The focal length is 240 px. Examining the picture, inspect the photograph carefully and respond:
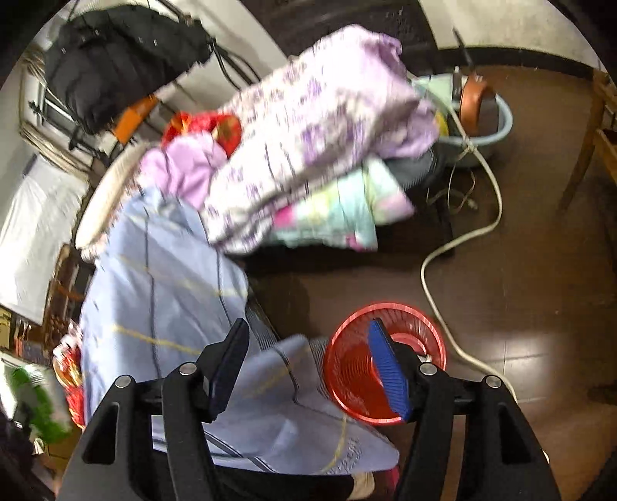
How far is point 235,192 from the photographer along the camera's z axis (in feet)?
1.308

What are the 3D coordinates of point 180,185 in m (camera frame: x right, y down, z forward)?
(-0.303, -0.181, 0.477)

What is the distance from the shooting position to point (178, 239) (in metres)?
0.435

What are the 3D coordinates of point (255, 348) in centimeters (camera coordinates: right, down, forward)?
(-10.0, 15.9, 40.9)

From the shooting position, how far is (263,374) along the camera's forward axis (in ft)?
0.869

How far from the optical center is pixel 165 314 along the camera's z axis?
0.941ft

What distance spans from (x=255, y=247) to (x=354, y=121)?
31.1 centimetres

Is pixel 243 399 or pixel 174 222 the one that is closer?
pixel 243 399

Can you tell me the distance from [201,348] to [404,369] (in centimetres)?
31.4

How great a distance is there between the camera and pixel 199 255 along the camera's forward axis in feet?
1.475

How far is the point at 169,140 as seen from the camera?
31.25 inches

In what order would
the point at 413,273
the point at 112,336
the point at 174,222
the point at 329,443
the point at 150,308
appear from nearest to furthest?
the point at 112,336, the point at 329,443, the point at 150,308, the point at 174,222, the point at 413,273

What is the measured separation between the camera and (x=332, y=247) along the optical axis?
0.693 m

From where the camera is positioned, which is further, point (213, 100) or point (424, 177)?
point (213, 100)

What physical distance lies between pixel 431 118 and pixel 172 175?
1.858 ft

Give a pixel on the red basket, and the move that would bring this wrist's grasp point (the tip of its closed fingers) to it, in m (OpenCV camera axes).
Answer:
[347, 370], offset (0.070, 0.168, 0.284)

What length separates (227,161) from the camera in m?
0.525

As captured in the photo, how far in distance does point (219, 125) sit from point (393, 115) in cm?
64.8
